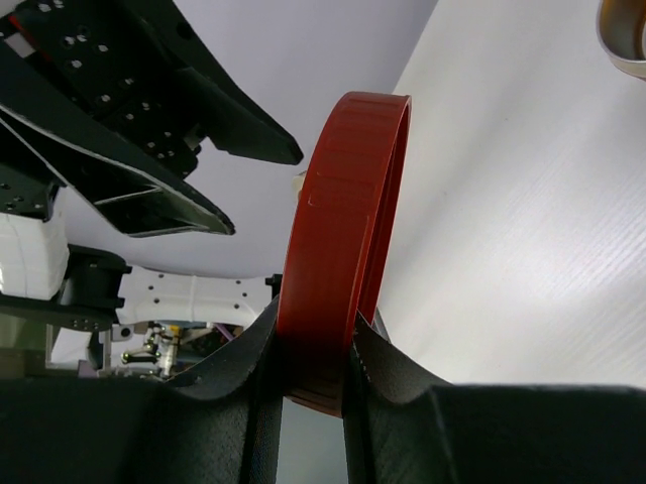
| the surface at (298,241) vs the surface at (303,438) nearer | the surface at (298,241) |
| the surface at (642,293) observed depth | 10.6 inches |
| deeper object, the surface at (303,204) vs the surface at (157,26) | the surface at (157,26) |
